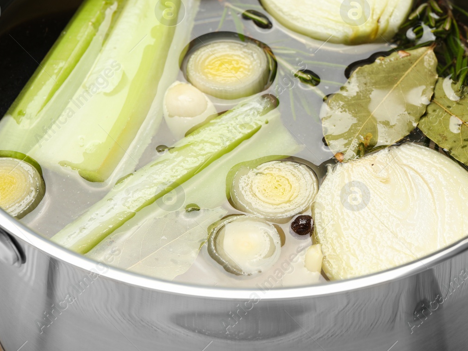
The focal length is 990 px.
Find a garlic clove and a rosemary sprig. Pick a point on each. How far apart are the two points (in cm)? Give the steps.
Garlic clove: at (185, 108), depth ≈ 37.2 cm
Rosemary sprig: at (462, 46), depth ≈ 40.4 cm
Difference in the image plane ≈ 11.3 cm
Depth difference = 40.4 - 37.2 = 3.2 cm
Total distance = √(difference in the image plane² + depth difference²) = √(11.3² + 3.2²) = 11.7 cm
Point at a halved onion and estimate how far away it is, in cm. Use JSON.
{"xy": [395, 209], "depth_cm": 34.6}
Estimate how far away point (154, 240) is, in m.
0.341
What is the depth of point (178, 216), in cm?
34.9
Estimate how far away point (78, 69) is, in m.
0.389
